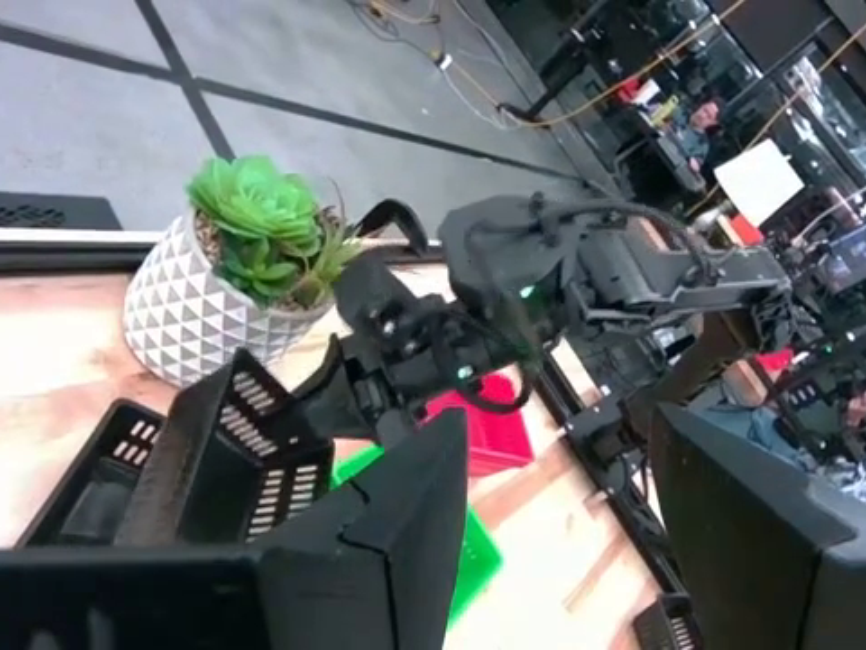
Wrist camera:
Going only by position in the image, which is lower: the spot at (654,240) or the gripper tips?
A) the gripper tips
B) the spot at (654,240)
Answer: A
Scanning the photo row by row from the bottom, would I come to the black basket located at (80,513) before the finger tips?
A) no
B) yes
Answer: B
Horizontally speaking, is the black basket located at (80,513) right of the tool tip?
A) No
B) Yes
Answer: A
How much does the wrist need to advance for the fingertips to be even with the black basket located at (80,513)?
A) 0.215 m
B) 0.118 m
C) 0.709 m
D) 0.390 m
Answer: A
